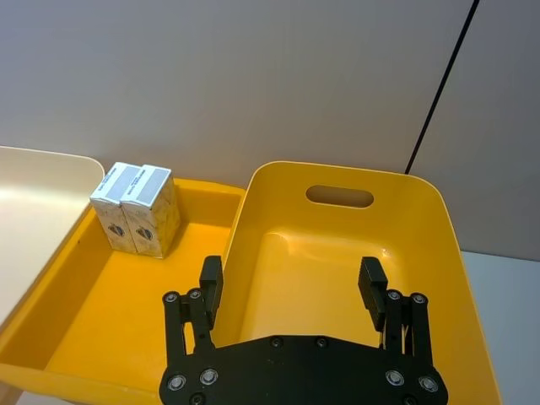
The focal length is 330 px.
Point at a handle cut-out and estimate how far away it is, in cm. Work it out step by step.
Location: (339, 197)
Opposite edges: (305, 192), (373, 200)
Span in pixels = √((373 - 305)² + (200 - 192)²) = 68 px
True span ≈ 8.2 cm
Distance = focal length · true span / span in pixels = 330 · 8.2 / 68 = 39.8 cm
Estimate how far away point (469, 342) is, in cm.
25.7
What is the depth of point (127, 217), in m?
0.363
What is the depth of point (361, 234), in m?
0.433
